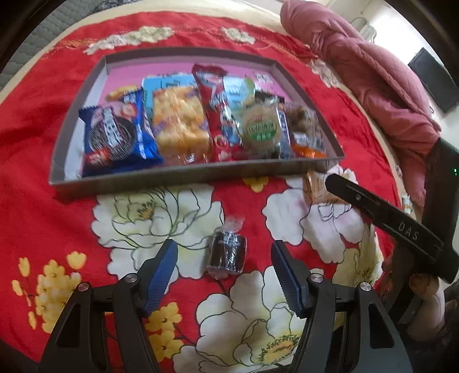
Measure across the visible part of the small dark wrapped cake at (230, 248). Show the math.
Physical span ≈ 2.8 cm
Edge pixels: (208, 246), (246, 251)
Apparent span = √((246 − 208)² + (251 − 246)²) = 38 px
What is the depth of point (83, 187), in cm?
10.0
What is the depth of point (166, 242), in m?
0.107
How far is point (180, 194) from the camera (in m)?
0.139
